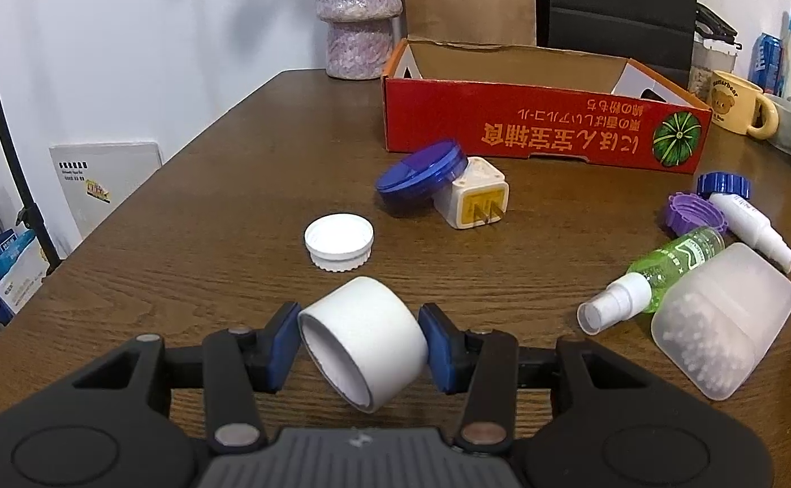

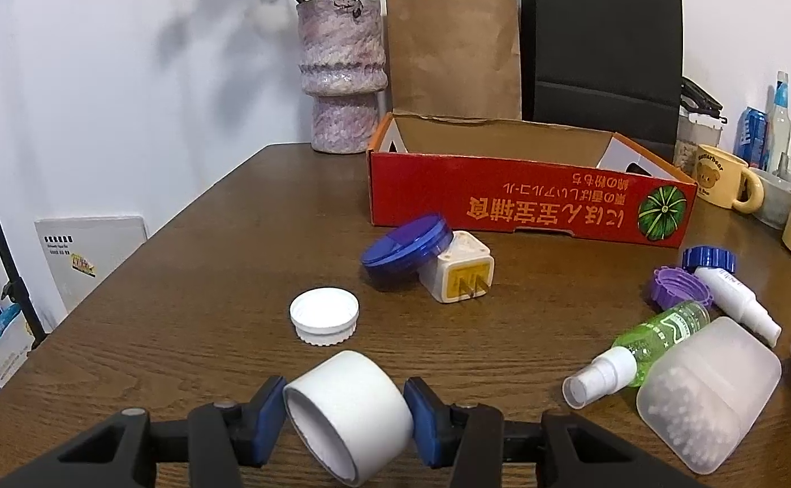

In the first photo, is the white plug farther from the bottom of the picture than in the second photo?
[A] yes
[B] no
A
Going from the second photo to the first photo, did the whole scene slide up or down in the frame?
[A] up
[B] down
A
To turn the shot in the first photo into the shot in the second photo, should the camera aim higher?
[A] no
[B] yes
B
